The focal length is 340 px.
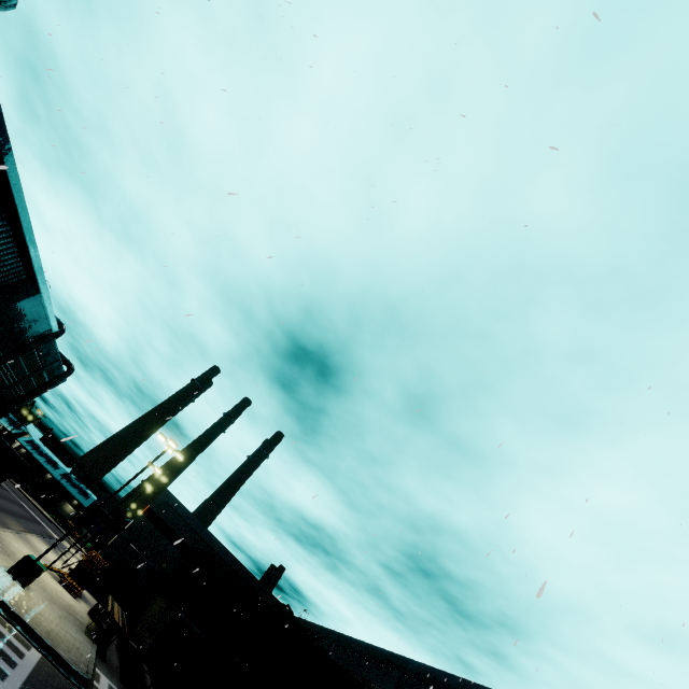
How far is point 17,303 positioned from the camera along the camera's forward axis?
4039mm

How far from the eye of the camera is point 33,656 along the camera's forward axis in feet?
45.2

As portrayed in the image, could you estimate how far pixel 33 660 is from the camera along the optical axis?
13.5m

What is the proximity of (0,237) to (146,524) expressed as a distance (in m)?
46.2

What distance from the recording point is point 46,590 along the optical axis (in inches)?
877

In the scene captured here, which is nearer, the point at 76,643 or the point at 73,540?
the point at 76,643

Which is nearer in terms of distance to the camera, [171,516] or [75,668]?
[75,668]

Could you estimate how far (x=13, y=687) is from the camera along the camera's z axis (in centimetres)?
1081

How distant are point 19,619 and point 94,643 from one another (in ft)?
29.2

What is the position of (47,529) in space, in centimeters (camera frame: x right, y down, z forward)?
(-4816, 2998, 5594)

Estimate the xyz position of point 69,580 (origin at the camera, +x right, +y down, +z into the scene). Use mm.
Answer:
(-21745, 18681, 27234)

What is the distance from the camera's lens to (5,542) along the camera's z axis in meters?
24.0

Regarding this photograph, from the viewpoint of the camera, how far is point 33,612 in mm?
16844

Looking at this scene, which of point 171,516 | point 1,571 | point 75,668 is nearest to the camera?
point 75,668

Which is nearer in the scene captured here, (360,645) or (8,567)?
(8,567)

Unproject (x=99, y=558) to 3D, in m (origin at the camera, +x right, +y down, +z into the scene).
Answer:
(-21.44, 18.71, 30.16)

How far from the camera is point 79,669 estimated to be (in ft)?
50.9

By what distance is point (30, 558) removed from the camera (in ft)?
63.0

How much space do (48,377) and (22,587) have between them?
4796 centimetres

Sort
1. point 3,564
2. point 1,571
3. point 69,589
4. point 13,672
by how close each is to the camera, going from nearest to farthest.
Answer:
point 13,672 < point 1,571 < point 3,564 < point 69,589

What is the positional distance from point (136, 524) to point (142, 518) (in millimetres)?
816

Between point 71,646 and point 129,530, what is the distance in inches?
950

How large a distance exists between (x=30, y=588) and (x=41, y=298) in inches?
1007
